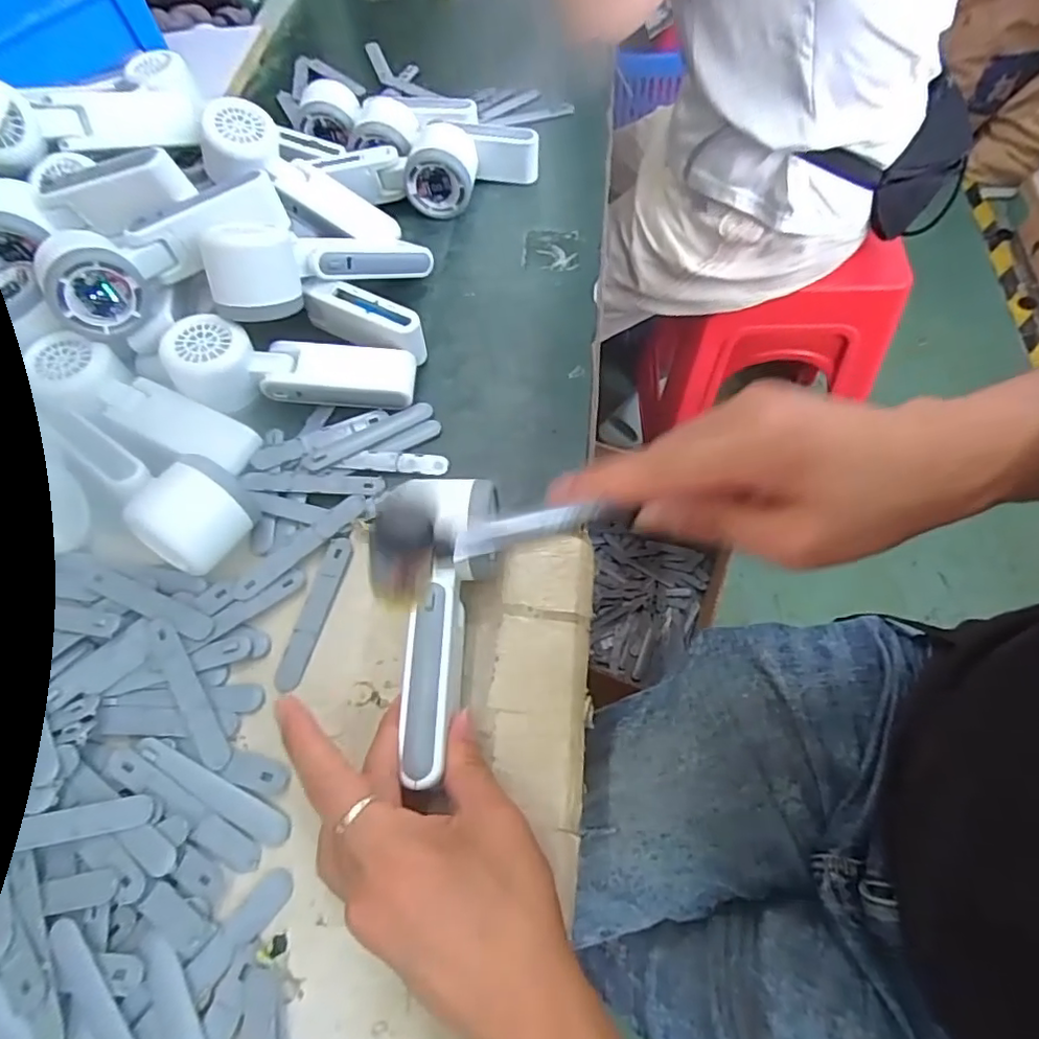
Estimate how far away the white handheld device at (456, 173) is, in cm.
54.9
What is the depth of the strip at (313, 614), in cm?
36.9
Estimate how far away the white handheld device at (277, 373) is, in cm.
43.6
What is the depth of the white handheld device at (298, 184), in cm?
51.3
